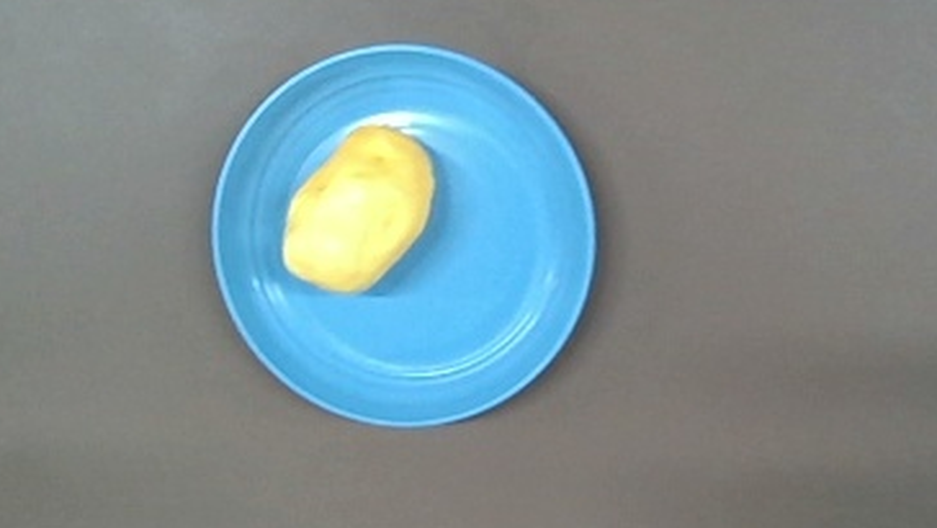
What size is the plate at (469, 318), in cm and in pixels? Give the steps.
Physical size ≈ 20.2 cm
Edges: (212, 236), (595, 236)
Apparent size = 595 - 212 = 383 px
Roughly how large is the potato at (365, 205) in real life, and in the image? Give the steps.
Physical size ≈ 9.0 cm
Edges: (298, 278), (421, 146)
Apparent size = √((421 - 298)² + (278 - 146)²) = 180 px
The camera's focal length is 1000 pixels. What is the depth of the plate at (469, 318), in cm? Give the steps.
Distance = focal length × physical size / apparent size = 1000 × 20.2 / 383 = 52.7 cm
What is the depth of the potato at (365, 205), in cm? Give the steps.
Distance = focal length × physical size / apparent size = 1000 × 9.0 / 180 = 50.0 cm
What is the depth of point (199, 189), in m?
0.540
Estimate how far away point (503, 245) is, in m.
0.531
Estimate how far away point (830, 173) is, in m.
0.529
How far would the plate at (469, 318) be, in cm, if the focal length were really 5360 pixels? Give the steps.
Distance = focal length × physical size / apparent size = 5360 × 20.2 / 383 = 282.7 cm
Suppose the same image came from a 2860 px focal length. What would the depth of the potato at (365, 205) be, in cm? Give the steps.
Distance = focal length × physical size / apparent size = 2860 × 9.0 / 180 = 143.0 cm
